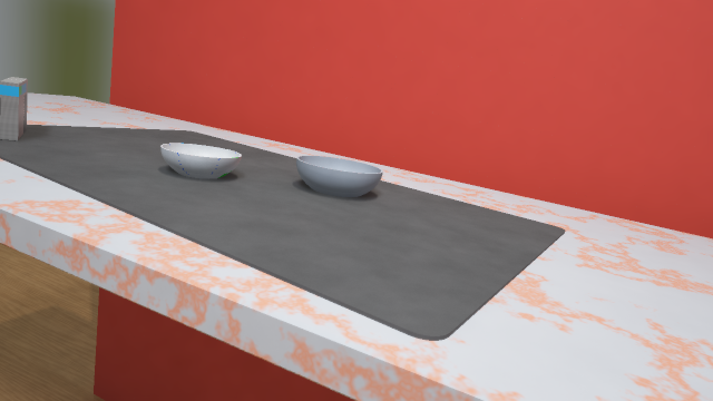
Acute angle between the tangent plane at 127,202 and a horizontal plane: 0 deg
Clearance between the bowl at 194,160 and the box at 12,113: 165 millimetres
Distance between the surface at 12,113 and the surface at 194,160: 222 millimetres
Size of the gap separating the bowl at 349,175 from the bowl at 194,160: 59 millimetres
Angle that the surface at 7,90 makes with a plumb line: 0 deg
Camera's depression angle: 12 deg
